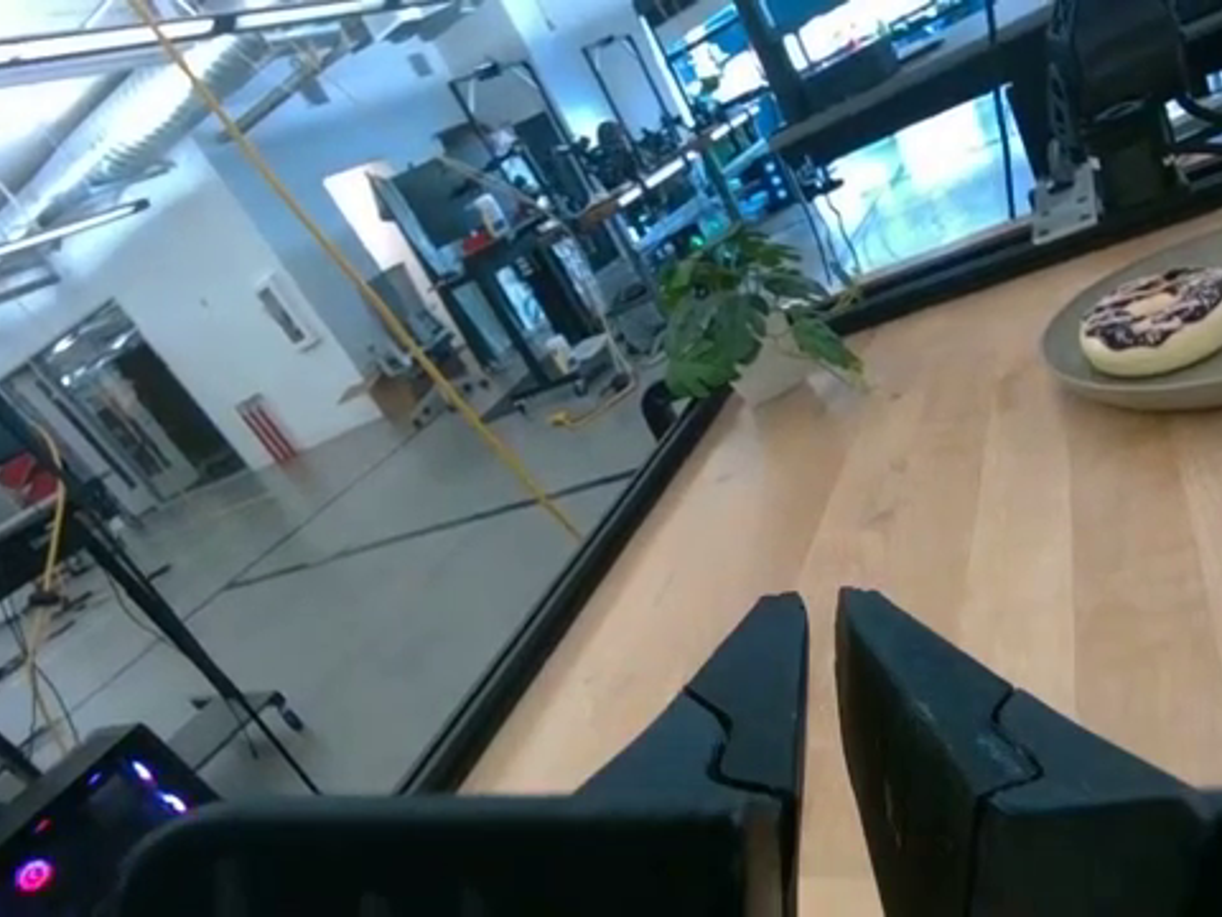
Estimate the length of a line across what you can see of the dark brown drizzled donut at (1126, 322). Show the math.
Physical size ≈ 7.1 cm
Edges: (1101, 338), (1219, 268)
Apparent size = √((1219 - 1101)² + (338 - 268)²) = 137 px
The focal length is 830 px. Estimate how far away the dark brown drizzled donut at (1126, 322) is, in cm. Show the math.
Depth = focal length × physical size / apparent size = 830 × 7.1 / 137 = 43.0 cm
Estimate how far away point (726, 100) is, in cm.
381.9
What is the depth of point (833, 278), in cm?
75.6
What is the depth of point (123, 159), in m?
4.18
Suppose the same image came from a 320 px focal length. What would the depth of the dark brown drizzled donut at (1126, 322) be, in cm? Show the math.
Depth = focal length × physical size / apparent size = 320 × 7.1 / 137 = 16.6 cm
